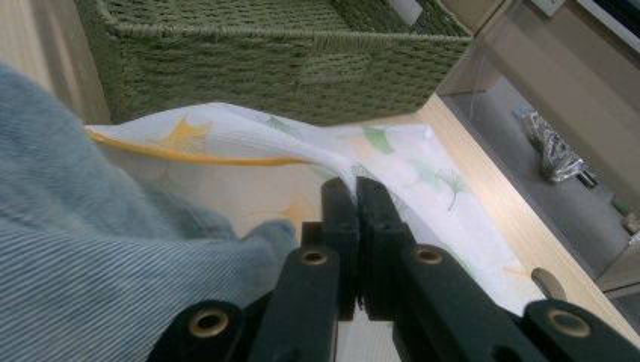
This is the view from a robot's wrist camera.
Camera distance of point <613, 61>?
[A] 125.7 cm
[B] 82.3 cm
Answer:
A
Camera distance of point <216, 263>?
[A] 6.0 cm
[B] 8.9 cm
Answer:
B
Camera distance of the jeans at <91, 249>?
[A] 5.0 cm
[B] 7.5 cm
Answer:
B
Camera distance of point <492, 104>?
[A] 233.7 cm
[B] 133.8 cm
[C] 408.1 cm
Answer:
A
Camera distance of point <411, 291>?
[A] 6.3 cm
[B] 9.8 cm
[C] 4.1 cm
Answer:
A
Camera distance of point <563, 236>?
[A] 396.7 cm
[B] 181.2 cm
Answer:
B
